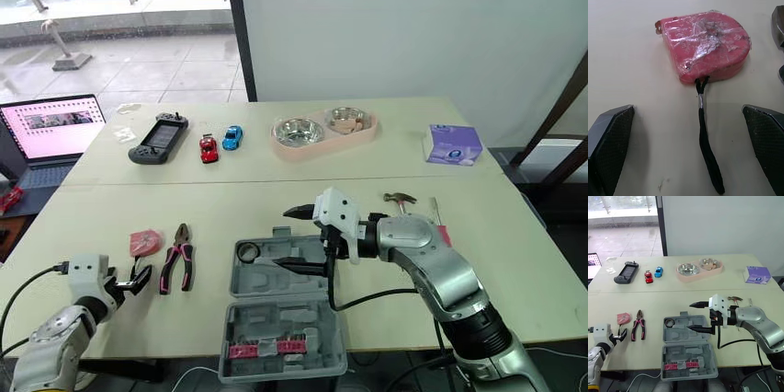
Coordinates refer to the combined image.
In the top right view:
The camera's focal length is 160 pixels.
### width of the tape measure seen at (706, 40)?
About 5.6cm

